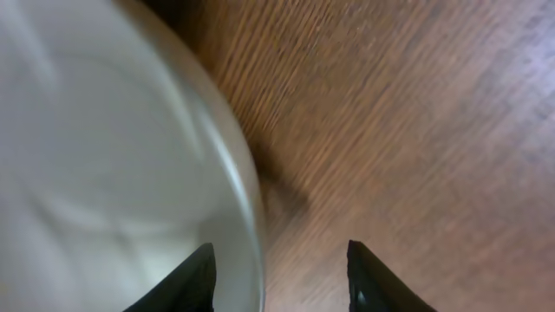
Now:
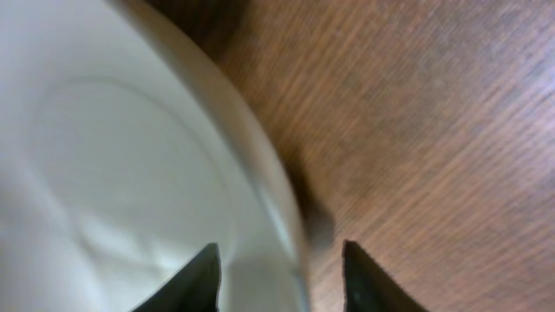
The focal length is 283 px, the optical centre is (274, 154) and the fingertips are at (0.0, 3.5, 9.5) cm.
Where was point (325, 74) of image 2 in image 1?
[265, 30]
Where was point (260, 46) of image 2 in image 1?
[208, 11]
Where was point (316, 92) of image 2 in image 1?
[260, 48]
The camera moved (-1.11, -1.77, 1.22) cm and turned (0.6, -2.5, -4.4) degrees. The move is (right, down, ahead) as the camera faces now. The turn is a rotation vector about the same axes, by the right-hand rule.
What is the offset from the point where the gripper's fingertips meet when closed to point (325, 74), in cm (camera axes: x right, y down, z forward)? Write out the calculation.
In image 1: (265, 30)
Lens distortion: small
Without the rotation = (265, 30) rotated by (-0.6, 2.5, 4.4) degrees = (287, 34)
Shift in y = 34 - 74 = -40 px
Pixels from centre = 34 - 154 = -120 px
Depth = (focal length * move down - pixels from centre * move ahead) / shift = (283 * (-1.77) - (-120) * 1.22) / (-40) = (-500.91 - (-146.4)) / (-40) = -354.51 / (-40) = 8.9 cm
Right of the camera = (x - centre x) * depth / focal length = (325 - 274) * 8.9 / 283 = 1.6 cm
Down from the camera = (y - centre y) * depth / focal length = (74 - 154) * 8.9 / 283 = -2.5 cm
Offset = (right, down, depth) - fingertips = (1.6, -2.5, 8.9) - (0.0, 3.5, 9.5) = (1.6, -6.0, -0.6) cm
If I closed now, would that point be between the fingertips? no
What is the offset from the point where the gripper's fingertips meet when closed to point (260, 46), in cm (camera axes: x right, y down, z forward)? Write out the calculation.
In image 1: (208, 11)
Lens distortion: small
Without the rotation = (208, 11) rotated by (-0.6, 2.5, 4.4) degrees = (232, 12)
Shift in y = 12 - 46 = -34 px
Pixels from centre = 12 - 154 = -142 px
Depth = (focal length * move down - pixels from centre * move ahead) / shift = (283 * (-1.77) - (-142) * 1.22) / (-34) = (-500.91 - (-173.24)) / (-34) = -327.67 / (-34) = 9.6 cm
Right of the camera = (x - centre x) * depth / focal length = (260 - 274) * 9.6 / 283 = -0.5 cm
Down from the camera = (y - centre y) * depth / focal length = (46 - 154) * 9.6 / 283 = -3.7 cm
Offset = (right, down, depth) - fingertips = (-0.5, -3.7, 9.6) - (0.0, 3.5, 9.5) = (-0.5, -7.2, 0.1) cm
If I closed now, would that point be between the fingertips? no
